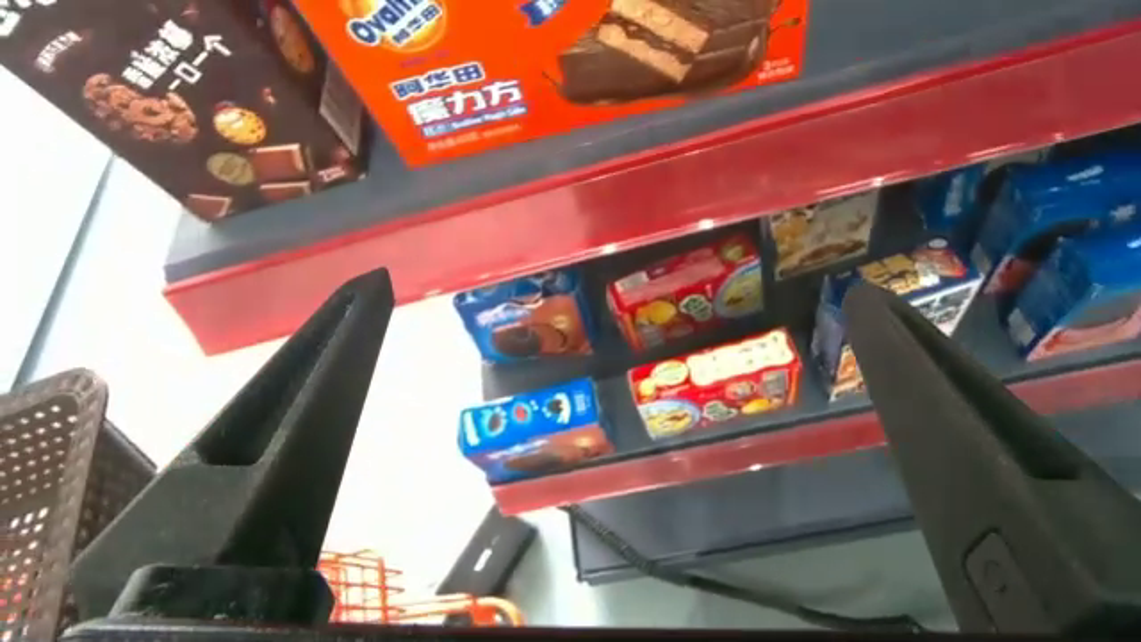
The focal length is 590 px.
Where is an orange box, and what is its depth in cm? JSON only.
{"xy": [482, 74], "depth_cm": 20.6}
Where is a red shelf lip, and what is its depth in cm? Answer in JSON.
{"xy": [910, 127], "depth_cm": 21.0}
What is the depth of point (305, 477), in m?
0.087
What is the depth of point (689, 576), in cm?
104.1
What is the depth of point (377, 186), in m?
0.238
